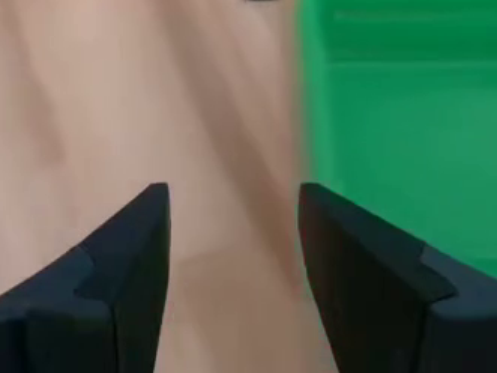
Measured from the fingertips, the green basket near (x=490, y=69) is 19.4 cm away.
